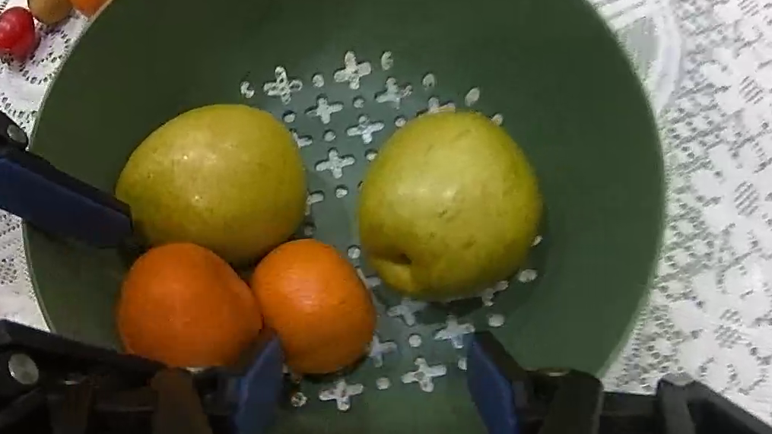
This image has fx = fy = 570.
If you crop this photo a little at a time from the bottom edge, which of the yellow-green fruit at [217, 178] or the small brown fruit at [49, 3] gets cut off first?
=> the yellow-green fruit
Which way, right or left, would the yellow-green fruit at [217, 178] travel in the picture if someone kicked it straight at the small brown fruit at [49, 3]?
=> left
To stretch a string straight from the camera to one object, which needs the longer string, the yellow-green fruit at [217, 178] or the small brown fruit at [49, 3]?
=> the small brown fruit
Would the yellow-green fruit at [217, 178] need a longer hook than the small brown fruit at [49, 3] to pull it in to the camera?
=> no
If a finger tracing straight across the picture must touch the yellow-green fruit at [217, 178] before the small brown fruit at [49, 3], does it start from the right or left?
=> right
